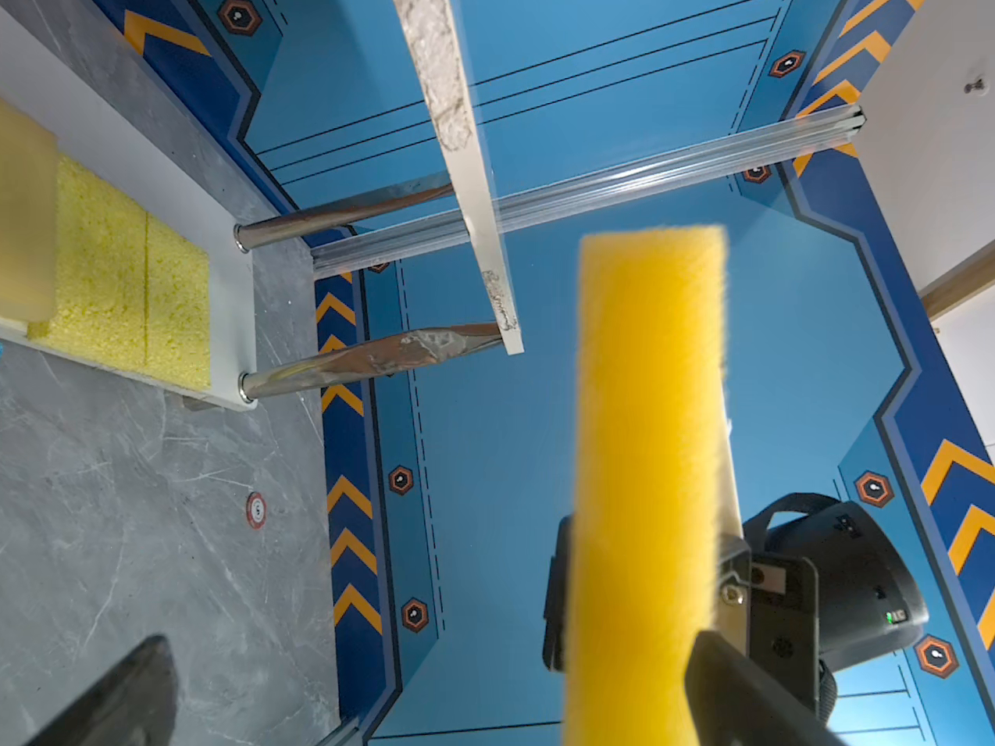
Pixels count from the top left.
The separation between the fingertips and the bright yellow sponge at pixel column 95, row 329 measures 34.2 centimetres.
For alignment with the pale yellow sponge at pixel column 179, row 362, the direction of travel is left.
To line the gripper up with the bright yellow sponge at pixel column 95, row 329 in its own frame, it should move 21.7 centimetres to the left and 4.8 centimetres down.
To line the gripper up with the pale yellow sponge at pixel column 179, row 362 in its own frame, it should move 19.8 centimetres to the left and 9.9 centimetres down.
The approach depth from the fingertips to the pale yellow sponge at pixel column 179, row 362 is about 31.7 centimetres.
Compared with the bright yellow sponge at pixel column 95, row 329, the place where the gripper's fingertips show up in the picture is lower.
